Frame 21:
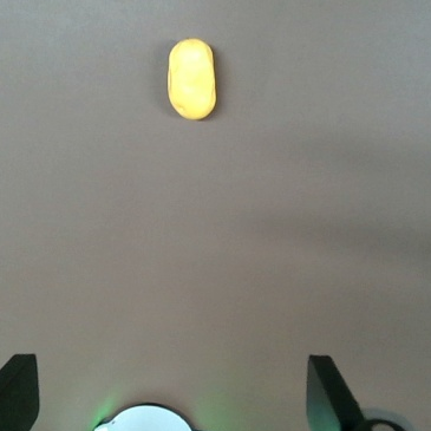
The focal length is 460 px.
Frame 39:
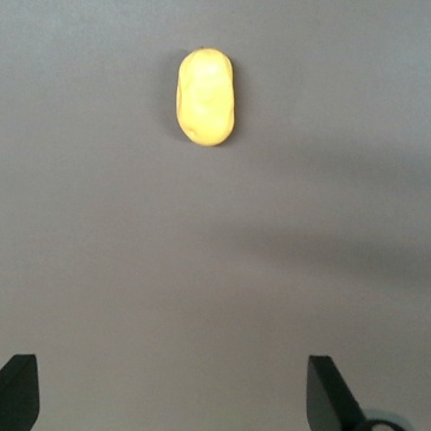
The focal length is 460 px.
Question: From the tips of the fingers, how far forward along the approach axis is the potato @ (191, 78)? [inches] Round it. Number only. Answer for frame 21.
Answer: 14

